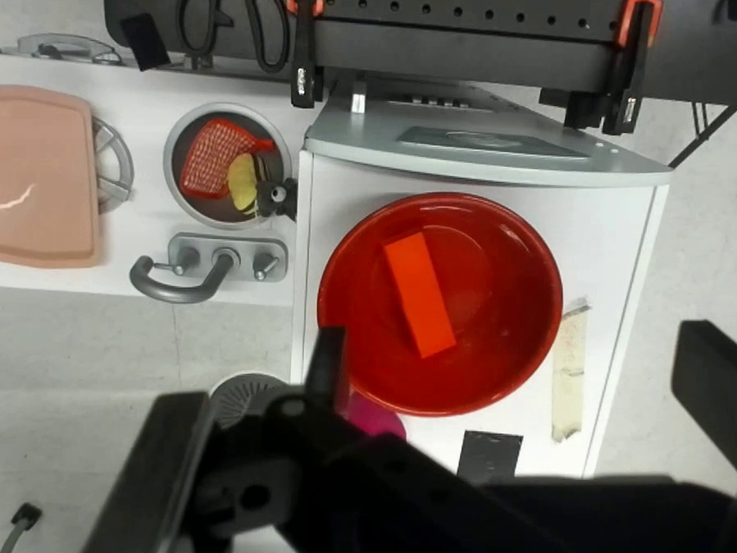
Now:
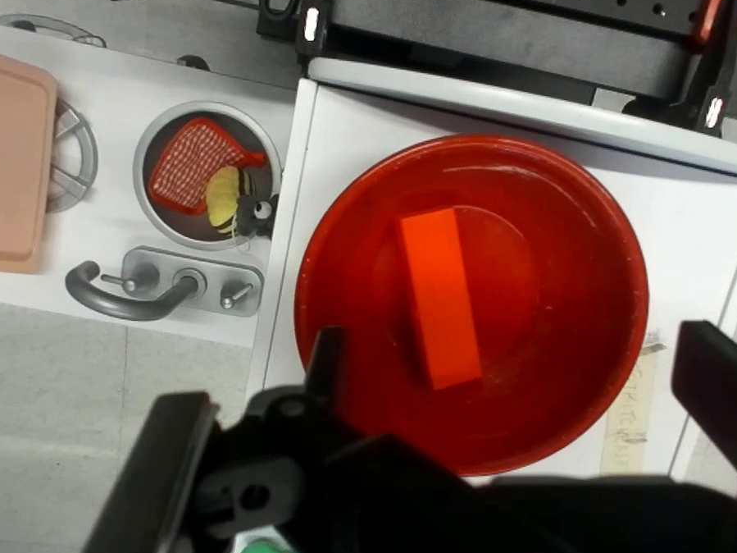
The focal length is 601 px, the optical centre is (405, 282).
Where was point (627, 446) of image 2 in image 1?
[570, 378]
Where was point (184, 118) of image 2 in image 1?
[200, 120]
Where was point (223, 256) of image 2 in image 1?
[250, 233]
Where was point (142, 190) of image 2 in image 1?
[174, 187]
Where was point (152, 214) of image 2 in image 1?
[186, 205]
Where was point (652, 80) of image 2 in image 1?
[585, 77]
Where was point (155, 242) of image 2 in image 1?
[191, 228]
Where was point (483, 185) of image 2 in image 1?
[441, 215]
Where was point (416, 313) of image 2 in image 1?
[404, 307]
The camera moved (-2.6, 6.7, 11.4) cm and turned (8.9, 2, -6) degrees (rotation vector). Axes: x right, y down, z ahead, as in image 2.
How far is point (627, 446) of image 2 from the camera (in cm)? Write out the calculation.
Same point in image 1: (570, 378)
Lens distortion: small
Corrected for the turn = (570, 378) rotated by (-8.9, -2, 6) degrees = (538, 492)
Shift in x = 538 - 627 = -89 px
Pixels from centre = 538 - 405 = 133 px
Depth = (focal length × move right - pixels from centre × move ahead) / shift = (601 × (-2.6) - 133 × 11.4) / (-89) = (-1562.6 - 1516.2) / (-89) = -3078.8 / (-89) = 34.6 cm
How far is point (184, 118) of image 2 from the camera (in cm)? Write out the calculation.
Same point in image 1: (200, 120)
Lens distortion: small
Corrected for the turn = (200, 120) rotated by (-8.9, -2, 6) degrees = (196, 194)
Shift in y = 194 - 118 = 76 px
Pixels from centre = 194 - 282 = -88 px
Depth = (focal length × move down - pixels from centre × move ahead) / shift = (601 × 6.7 - (-88) × 11.4) / 76 = (4026.7 - (-1003.2)) / 76 = 5029.9 / 76 = 66.2 cm
